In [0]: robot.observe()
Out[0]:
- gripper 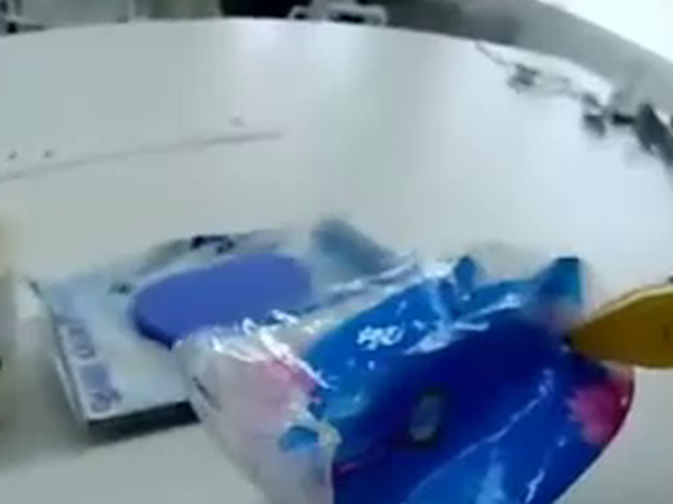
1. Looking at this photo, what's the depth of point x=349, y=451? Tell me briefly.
Point x=349, y=451 sits about 5.0 in away.
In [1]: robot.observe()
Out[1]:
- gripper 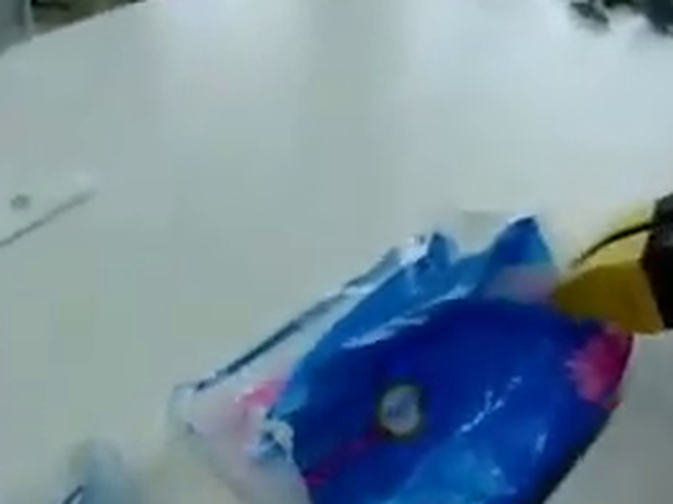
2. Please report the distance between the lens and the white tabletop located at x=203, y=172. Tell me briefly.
I'd estimate 12.1 in.
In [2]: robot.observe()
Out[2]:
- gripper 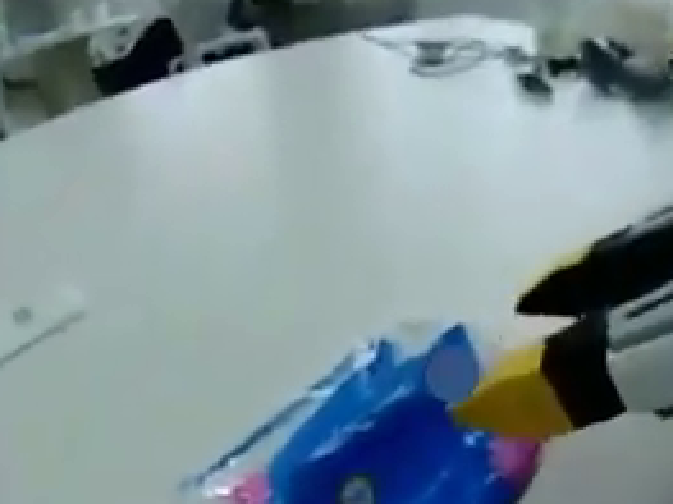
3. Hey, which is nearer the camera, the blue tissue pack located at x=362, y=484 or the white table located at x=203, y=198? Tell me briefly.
Going with the blue tissue pack.
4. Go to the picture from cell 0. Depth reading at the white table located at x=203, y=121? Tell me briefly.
Approximately 21.5 in.
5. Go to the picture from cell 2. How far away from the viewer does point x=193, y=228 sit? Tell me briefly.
Around 16.5 in.
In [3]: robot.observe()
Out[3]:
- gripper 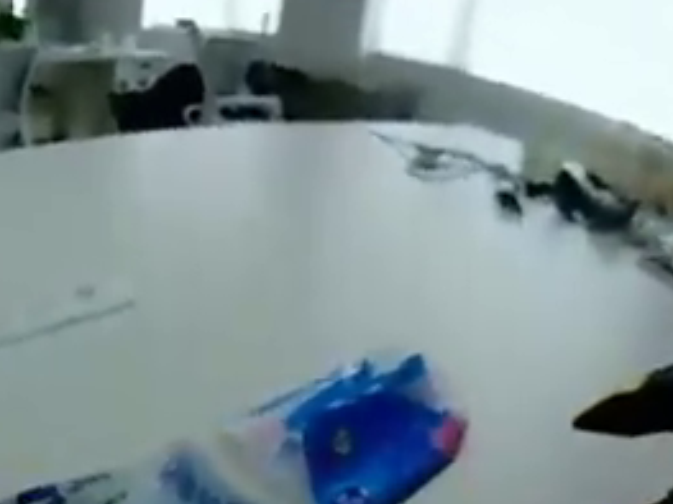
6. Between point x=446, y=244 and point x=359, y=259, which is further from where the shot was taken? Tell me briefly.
Point x=446, y=244 is farther.
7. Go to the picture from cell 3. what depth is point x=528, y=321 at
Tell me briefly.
Its depth is about 20.9 in.
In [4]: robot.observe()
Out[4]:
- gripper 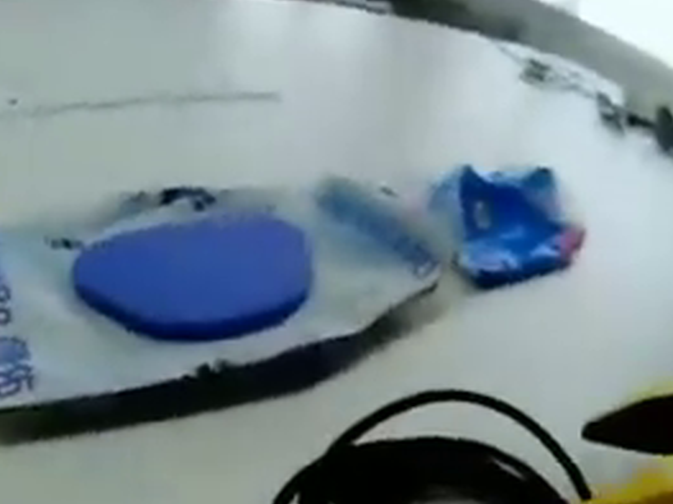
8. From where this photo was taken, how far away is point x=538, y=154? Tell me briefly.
21.4 in.
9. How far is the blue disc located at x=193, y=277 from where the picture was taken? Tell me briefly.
That's 8.4 in.
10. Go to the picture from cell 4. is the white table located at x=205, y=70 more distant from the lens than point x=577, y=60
Nope
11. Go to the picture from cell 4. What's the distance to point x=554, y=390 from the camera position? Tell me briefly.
Approximately 9.2 in.
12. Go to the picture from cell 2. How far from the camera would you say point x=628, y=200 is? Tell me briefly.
17.2 in from the camera.
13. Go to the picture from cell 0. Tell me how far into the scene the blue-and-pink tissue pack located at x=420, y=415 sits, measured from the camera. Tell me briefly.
Roughly 5.6 in.
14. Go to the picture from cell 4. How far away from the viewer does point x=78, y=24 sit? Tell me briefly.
About 22.9 in from the camera.
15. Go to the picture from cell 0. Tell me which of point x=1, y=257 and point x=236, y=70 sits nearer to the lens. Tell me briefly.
Point x=1, y=257 is closer to the camera.
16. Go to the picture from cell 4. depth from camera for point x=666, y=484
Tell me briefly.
About 4.4 in from the camera.
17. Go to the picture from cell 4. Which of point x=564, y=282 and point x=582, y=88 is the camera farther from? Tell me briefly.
I'd go with point x=582, y=88.
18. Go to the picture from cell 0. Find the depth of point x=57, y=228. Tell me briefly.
13.6 in, roughly.
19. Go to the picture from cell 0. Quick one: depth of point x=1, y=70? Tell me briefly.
The depth is 24.4 in.
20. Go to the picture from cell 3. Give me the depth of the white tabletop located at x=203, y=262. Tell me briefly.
The depth is 20.9 in.
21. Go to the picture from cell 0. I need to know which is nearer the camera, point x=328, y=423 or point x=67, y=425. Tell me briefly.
Point x=328, y=423 is the nearer one.
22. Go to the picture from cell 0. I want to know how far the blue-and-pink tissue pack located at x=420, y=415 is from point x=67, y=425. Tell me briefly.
I'd say 6.7 in.
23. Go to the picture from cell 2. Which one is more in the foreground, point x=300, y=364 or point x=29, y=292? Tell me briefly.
That's point x=300, y=364.
